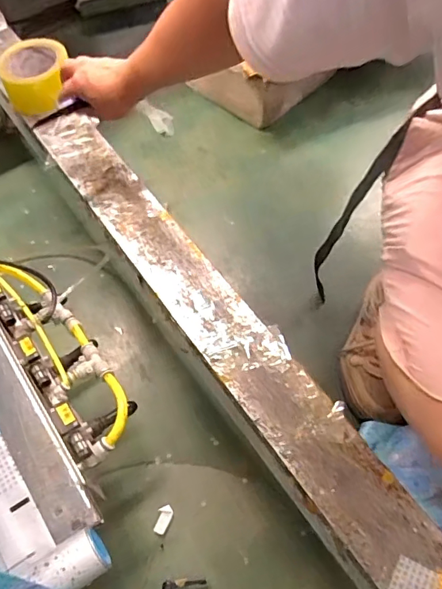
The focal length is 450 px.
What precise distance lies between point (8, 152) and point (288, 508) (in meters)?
0.893

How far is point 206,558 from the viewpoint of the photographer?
20.91 inches

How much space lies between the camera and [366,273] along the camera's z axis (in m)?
0.860

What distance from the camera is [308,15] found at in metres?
0.305

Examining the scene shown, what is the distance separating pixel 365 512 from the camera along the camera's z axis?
1.325ft

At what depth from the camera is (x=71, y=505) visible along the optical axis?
37.4 cm

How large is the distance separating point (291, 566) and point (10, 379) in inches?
16.51

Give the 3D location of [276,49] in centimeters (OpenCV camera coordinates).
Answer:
(3.3, -15.2, 33.9)

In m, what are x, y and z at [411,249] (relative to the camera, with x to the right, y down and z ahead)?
(0.160, -0.029, 0.416)

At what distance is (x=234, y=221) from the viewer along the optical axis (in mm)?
867

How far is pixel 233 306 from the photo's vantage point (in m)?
0.541

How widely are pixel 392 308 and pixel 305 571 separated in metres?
0.360

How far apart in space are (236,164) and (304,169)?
12.9cm

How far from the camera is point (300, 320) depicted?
754mm

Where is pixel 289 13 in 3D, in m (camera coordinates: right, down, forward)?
(0.038, -0.159, 0.313)

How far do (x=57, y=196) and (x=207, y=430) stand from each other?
0.563m

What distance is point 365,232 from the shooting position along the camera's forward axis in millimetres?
861
